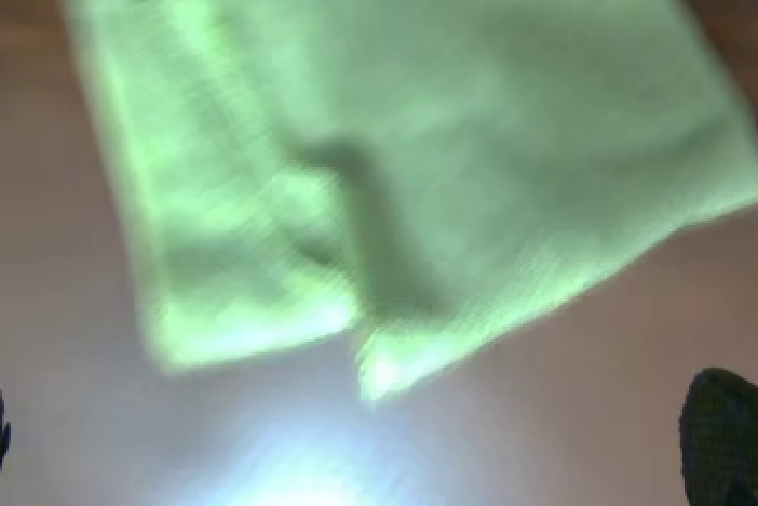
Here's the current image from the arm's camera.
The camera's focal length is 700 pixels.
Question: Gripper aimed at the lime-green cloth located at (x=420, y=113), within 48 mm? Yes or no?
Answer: Yes

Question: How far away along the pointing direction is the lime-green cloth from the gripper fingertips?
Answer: 127 mm or so.

